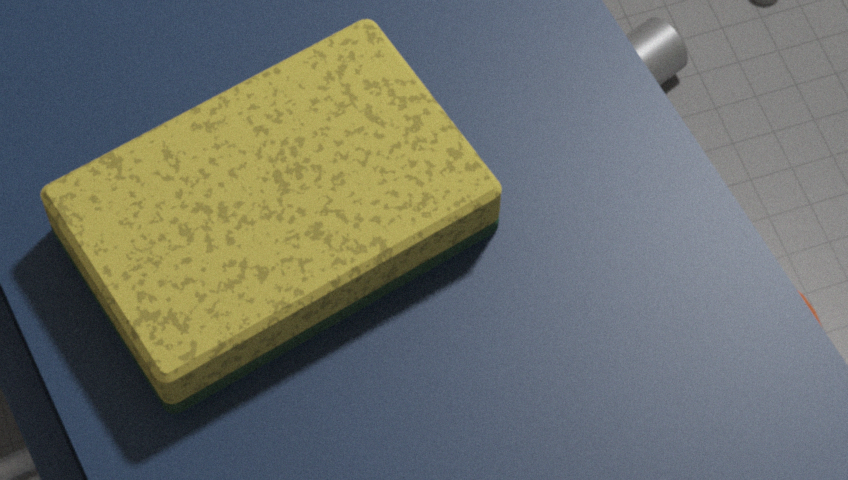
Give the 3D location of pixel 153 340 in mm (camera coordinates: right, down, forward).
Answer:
(-75, 28, 523)

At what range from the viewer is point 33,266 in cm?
56.1

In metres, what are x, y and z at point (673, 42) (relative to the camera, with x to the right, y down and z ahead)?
(0.134, -0.106, 1.015)

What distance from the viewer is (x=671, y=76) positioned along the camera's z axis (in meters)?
1.027

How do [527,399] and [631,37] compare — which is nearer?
[527,399]

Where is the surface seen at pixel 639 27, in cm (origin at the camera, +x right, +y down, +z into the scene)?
(11.6, -11.5, 102.3)

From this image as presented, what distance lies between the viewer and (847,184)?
1.009 metres

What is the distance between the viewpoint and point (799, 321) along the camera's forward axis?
554mm

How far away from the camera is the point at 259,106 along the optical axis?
560mm

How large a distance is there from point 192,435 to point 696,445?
14.3cm

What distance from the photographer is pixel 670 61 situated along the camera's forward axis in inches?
40.00

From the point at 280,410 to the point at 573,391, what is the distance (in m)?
0.084

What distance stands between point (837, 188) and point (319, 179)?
524mm

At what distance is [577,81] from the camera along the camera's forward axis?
59.4cm

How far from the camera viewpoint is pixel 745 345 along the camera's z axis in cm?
55.1

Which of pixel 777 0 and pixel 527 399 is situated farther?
pixel 777 0

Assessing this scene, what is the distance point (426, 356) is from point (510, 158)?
0.072 meters

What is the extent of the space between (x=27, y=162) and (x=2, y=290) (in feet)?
0.131

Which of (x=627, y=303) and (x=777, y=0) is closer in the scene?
(x=627, y=303)

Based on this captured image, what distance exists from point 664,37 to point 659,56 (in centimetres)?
1.1

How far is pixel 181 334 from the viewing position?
1.719 feet
